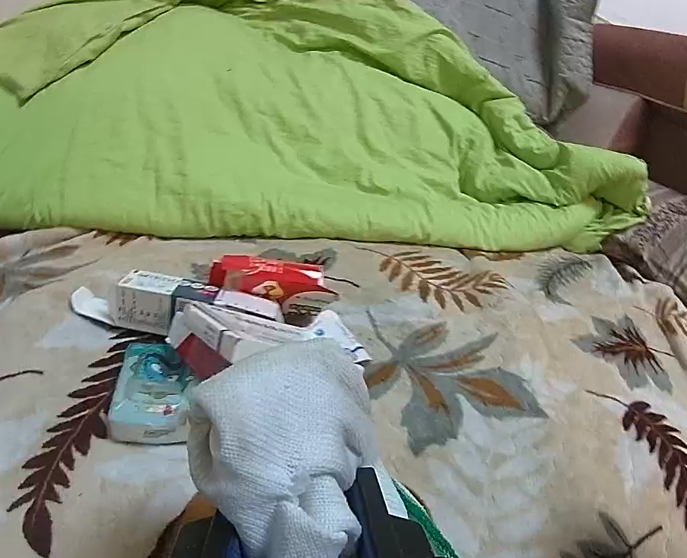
Question: the surface at (441, 144) further than 200 centimetres from cam
Answer: no

Question: Is it more than 12 centimetres from the camera to the surface at (80, 405)?
Answer: yes

Question: Verify: the surface at (477, 299) has smaller depth from the camera than the surface at (650, 233).
Answer: yes

Question: If I'm looking through this camera, how far away is the surface at (280, 550), in centimeters?
Answer: 7.9

Question: Find the distance between the surface at (80, 405) and the surface at (650, 233). Give it in centimeters.
Answer: 82.8

Question: How far is the surface at (477, 299) to the surface at (512, 314), in centimeters?
Answer: 4.5

Question: What's the distance to the surface at (512, 314) from the camera position, in centimeters?
Answer: 40.0

Question: How far from the surface at (280, 550) is the surface at (441, 144), in centimeters?
Answer: 70.9

